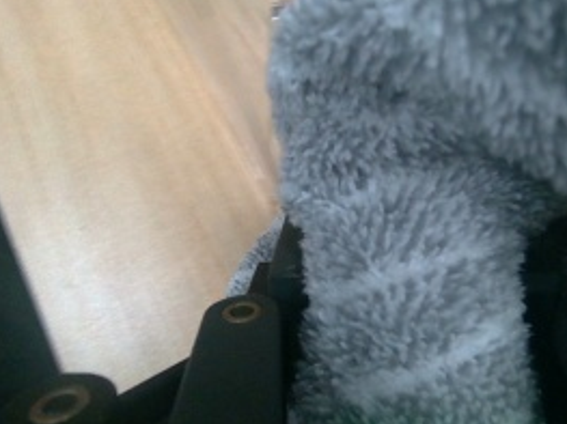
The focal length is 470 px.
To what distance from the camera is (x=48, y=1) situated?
201mm

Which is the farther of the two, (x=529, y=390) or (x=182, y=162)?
(x=182, y=162)

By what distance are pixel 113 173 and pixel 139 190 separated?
0.48 inches

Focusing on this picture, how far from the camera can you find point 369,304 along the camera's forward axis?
2.73 inches

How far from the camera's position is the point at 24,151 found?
185mm

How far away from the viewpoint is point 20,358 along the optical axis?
25.3 cm

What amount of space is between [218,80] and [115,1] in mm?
57

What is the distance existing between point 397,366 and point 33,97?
0.18 metres

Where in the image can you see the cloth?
[540, 91]

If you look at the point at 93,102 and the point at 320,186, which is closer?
the point at 320,186

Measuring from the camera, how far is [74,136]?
18.4cm

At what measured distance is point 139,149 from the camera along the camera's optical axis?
178 mm

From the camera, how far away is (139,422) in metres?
0.07

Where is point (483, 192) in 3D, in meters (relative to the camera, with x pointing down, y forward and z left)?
(-0.003, 0.067, -0.030)

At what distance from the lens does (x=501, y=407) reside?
62mm

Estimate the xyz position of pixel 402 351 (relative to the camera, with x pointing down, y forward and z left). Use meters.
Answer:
(0.020, 0.066, -0.017)
